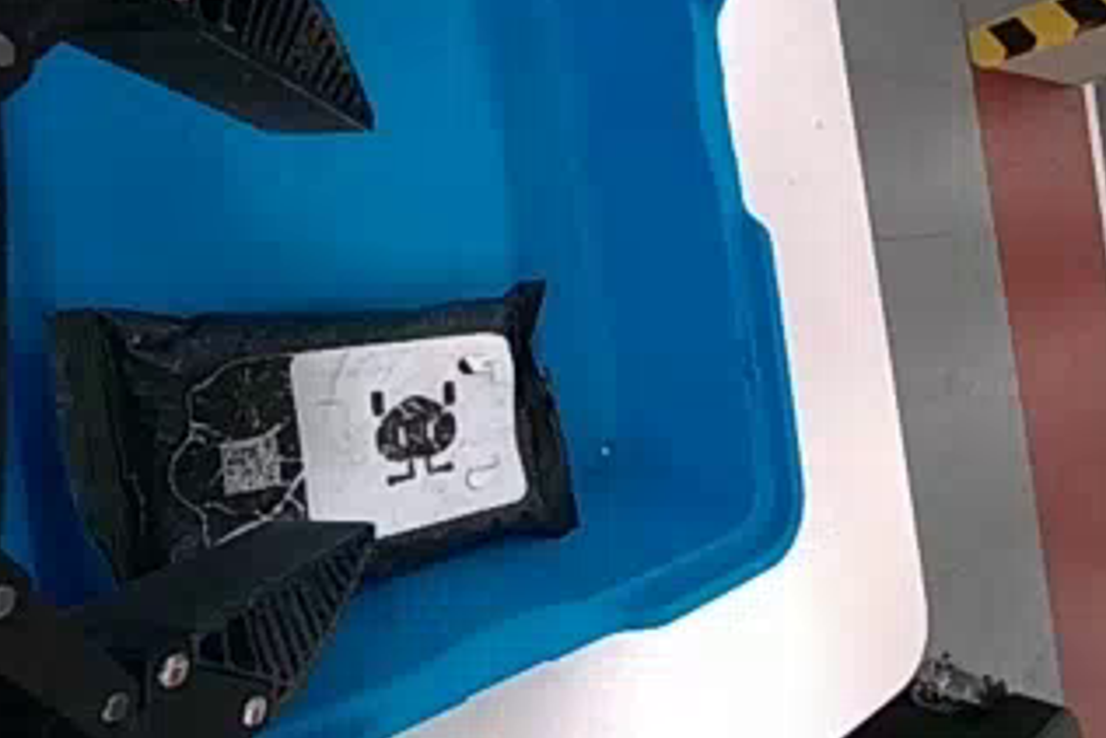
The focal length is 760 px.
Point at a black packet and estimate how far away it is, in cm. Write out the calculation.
Location: (337, 417)
Edges: (67, 453), (559, 423)
Size in the image = sqrt((559 - 67)**2 + (453 - 423)**2) = 493 px
Physical size ~ 13.9 cm
Distance from the camera = focal length * physical size / size in the image = 760 * 13.9 / 493 = 21.4 cm
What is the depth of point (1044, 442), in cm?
233.6
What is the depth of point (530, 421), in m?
0.262
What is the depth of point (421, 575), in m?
0.238
